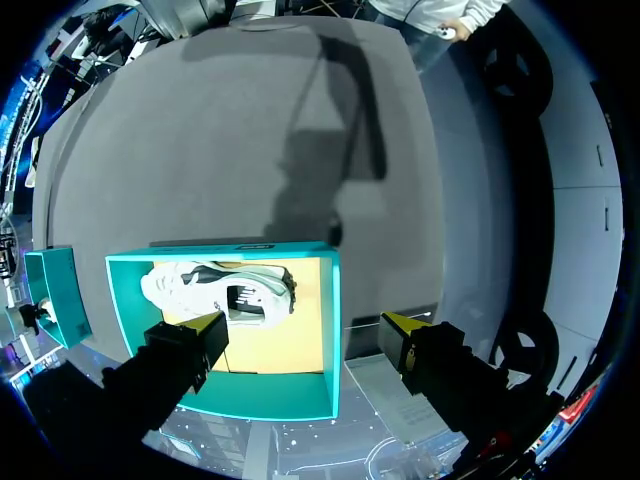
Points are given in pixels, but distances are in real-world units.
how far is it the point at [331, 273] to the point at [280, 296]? about 0.08m
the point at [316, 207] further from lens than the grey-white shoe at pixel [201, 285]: yes
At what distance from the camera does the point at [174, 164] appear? about 0.35m
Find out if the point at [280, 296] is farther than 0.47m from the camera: no
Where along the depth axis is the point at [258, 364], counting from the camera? about 0.39m
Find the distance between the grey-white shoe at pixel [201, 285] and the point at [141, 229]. about 0.24m
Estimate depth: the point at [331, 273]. about 0.27m
